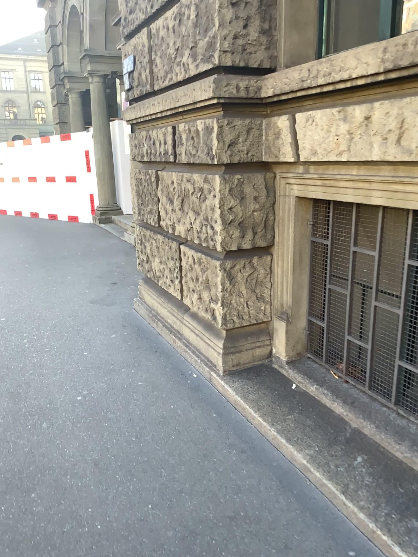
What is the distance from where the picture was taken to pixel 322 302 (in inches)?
110

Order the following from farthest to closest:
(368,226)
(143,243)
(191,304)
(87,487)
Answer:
(143,243), (191,304), (368,226), (87,487)

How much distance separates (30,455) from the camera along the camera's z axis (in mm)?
2385

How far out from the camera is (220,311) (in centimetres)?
287

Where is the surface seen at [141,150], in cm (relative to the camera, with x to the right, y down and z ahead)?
(-54, -100, 377)

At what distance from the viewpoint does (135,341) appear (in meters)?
3.73

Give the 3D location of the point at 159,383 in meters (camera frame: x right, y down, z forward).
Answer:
(-0.32, 0.73, 3.04)

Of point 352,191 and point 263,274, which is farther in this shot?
point 263,274

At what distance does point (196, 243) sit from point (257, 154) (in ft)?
2.45

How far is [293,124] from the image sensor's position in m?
2.44

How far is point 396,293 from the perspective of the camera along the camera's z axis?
219cm

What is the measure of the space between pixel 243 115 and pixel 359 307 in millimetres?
1270

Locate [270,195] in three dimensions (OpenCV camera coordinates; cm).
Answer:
(36, -45, 271)

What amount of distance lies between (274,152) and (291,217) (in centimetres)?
40

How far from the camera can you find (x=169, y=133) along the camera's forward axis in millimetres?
3230

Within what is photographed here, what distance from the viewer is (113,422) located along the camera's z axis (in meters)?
2.62

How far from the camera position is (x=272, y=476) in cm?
211

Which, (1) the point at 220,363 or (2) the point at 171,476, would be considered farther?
(1) the point at 220,363

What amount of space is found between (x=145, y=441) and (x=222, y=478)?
1.64ft

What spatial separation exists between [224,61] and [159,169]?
45.6 inches

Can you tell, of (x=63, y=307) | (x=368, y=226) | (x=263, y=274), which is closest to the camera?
(x=368, y=226)

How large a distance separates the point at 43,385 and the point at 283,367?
1.60 meters

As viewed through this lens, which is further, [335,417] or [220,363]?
[220,363]
